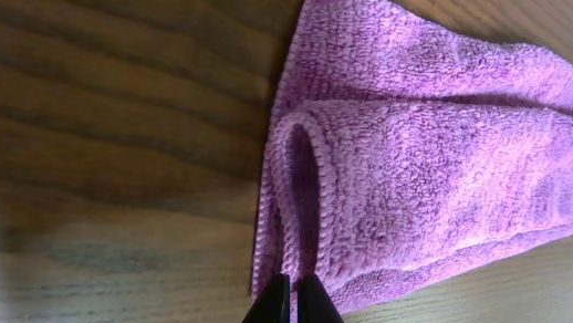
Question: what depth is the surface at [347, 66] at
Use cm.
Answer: The depth is 12.0 centimetres.

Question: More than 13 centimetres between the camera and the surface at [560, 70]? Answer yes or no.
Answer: Yes.

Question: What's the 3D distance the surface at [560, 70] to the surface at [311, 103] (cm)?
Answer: They're about 16.3 centimetres apart.

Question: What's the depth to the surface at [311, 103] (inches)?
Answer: That's 4.5 inches.

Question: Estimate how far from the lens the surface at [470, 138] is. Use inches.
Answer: Close to 5.7 inches.

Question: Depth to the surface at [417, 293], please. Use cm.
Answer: Around 19.0 centimetres.

